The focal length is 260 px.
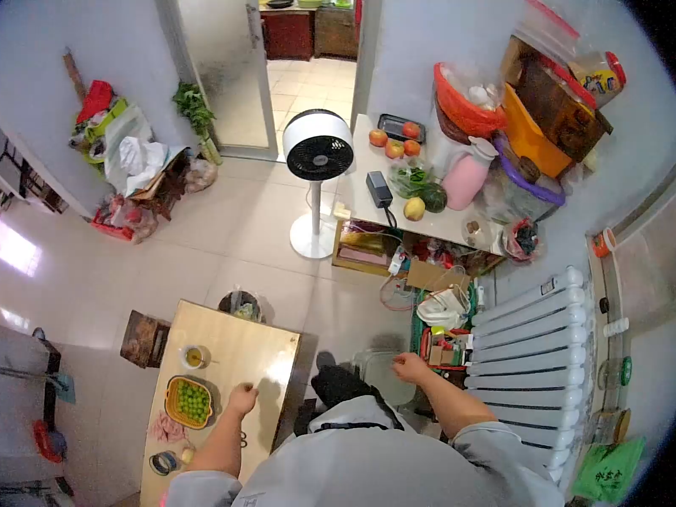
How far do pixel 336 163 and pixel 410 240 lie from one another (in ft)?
1.905

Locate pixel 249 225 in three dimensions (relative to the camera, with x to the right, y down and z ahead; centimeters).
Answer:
(-55.2, -17.9, 155.9)

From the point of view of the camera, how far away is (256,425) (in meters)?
0.715

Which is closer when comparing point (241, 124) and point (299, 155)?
point (299, 155)

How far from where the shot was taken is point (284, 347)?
0.849 meters

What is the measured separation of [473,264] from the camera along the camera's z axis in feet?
3.840

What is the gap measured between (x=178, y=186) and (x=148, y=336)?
1.063m

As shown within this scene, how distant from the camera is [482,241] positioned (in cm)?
91.1

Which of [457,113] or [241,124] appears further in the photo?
[241,124]

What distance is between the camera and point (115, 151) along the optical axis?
3.383 ft

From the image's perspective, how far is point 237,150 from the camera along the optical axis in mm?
1709

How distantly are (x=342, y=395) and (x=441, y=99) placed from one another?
125.3cm

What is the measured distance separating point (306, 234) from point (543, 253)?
4.139 ft

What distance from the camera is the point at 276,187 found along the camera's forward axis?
163.0cm

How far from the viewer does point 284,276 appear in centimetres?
143.5

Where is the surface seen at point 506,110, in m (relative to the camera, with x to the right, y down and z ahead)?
(0.590, -0.478, 0.654)

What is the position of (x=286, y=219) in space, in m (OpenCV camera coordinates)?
(-0.309, -0.209, 1.563)

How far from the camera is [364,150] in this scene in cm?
100.0

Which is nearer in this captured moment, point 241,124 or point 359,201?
point 359,201

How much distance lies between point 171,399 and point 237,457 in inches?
19.13

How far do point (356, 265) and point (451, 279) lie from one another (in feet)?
1.740
